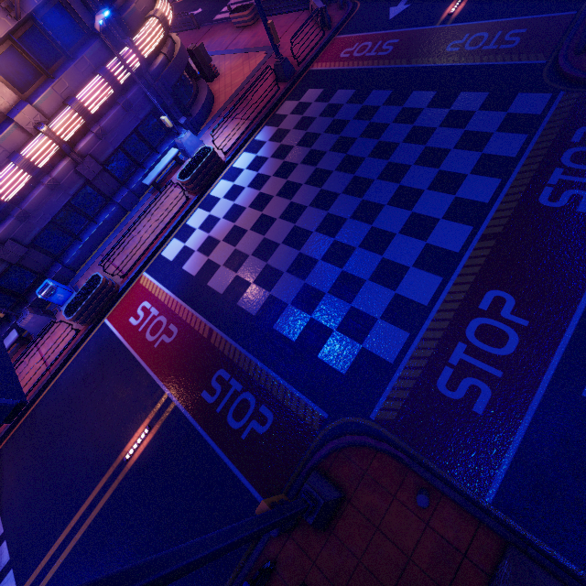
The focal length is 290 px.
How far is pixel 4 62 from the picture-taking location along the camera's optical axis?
1116 centimetres

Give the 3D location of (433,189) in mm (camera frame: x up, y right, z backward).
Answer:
(3331, 4505, -9391)

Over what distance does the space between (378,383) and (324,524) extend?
10.7 feet

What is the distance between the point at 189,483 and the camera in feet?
26.9

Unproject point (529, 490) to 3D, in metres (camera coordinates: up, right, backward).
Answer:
(-3.78, 4.53, -5.61)

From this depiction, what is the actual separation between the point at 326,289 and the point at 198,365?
4.99m

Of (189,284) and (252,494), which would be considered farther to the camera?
(189,284)

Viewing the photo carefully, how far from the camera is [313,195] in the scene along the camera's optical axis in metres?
11.3

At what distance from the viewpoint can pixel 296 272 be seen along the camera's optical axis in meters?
10.0

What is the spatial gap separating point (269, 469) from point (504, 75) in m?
14.9

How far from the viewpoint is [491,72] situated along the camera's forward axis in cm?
1063

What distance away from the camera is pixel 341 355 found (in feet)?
26.7

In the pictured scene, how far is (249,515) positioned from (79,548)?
18.8 ft

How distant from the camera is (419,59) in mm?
12500

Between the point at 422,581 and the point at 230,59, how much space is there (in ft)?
86.5

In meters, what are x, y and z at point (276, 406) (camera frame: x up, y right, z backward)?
(-3.17, -0.48, -8.23)

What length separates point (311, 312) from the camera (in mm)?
9102

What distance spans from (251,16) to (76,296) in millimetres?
21972

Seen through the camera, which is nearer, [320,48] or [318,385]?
[318,385]

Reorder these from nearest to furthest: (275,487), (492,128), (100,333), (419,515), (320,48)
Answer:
(419,515), (275,487), (492,128), (100,333), (320,48)

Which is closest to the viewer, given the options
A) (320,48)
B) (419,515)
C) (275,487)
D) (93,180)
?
(419,515)

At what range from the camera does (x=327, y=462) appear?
6949 mm

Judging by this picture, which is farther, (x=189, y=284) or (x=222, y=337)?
(x=189, y=284)
